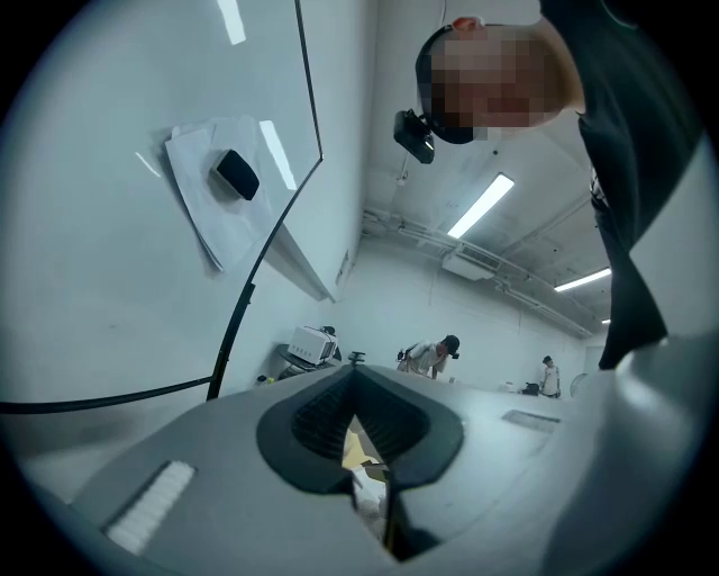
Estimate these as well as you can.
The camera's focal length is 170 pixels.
pixel (490, 260) depth = 2.80m
pixel (490, 231) vs pixel (231, 351) farther = pixel (490, 231)
pixel (370, 168) camera depth = 2.08m
how much farther pixel (396, 210) is than pixel (261, 311) = 1.79m
camera-to-pixel (406, 224) distance = 2.87m
pixel (490, 260) → pixel (231, 351) length = 3.98m
range pixel (406, 224) to pixel (490, 231) = 1.58m
